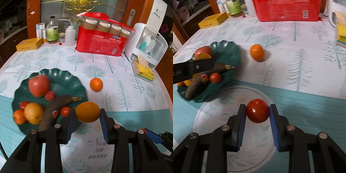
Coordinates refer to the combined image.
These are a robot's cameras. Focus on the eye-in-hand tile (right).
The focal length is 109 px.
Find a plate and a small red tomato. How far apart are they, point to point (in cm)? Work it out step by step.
Plate: at (230, 52), depth ≈ 33.3 cm
Small red tomato: at (257, 110), depth ≈ 11.2 cm
Difference across the image ≈ 14.5 cm
Depth difference = 33.3 - 11.2 = 22.1 cm
Total distance = √(difference across the image² + depth difference²) = √(14.5² + 22.1²) = 26.4 cm
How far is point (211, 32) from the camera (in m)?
0.51
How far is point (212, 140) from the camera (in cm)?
6.3
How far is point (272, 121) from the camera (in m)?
0.10
